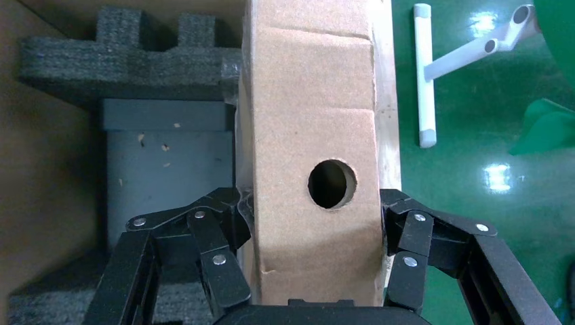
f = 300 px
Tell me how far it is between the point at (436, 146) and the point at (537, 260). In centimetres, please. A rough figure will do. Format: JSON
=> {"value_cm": 30}
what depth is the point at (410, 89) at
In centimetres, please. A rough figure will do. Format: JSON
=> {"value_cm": 46}
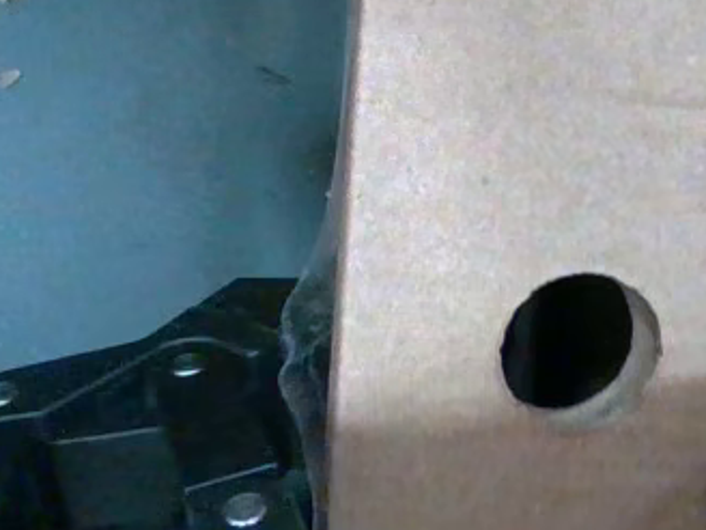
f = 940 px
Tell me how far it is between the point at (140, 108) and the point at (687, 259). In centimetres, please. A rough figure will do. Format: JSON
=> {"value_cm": 18}
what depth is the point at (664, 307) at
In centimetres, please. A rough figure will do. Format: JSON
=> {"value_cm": 11}
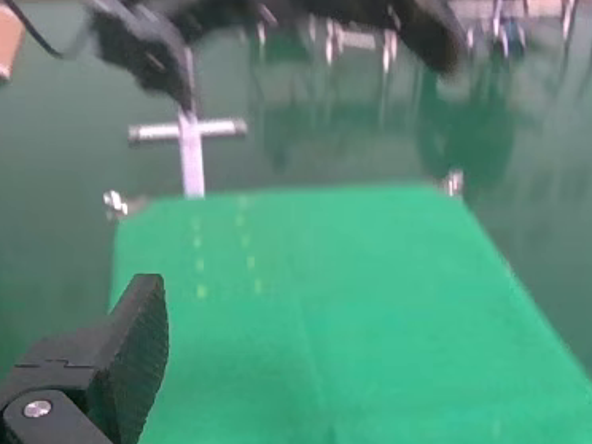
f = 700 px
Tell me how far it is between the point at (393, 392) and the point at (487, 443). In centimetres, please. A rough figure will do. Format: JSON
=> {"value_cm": 14}
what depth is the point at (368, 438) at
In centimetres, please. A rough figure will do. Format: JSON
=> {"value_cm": 80}
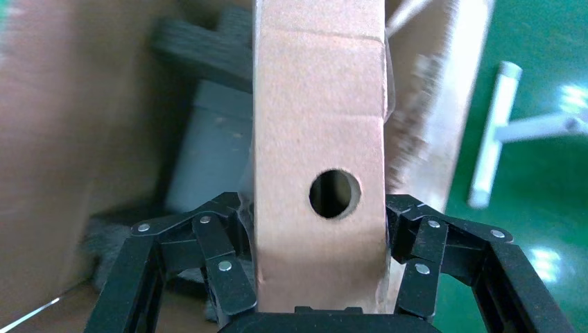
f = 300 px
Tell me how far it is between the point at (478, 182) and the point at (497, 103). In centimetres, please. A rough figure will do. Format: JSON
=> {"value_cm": 13}
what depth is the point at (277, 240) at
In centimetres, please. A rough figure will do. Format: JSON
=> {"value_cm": 11}
